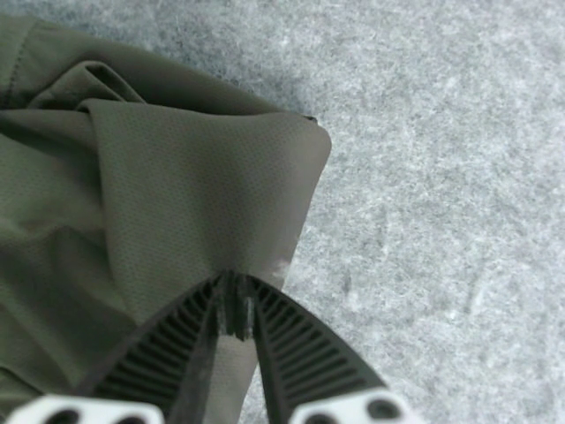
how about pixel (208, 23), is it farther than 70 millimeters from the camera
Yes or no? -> yes
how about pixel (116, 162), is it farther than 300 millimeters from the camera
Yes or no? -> no
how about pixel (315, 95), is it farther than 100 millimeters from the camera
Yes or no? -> yes
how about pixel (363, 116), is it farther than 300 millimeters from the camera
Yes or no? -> no
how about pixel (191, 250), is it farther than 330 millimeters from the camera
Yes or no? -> no
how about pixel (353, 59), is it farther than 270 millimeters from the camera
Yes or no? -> no
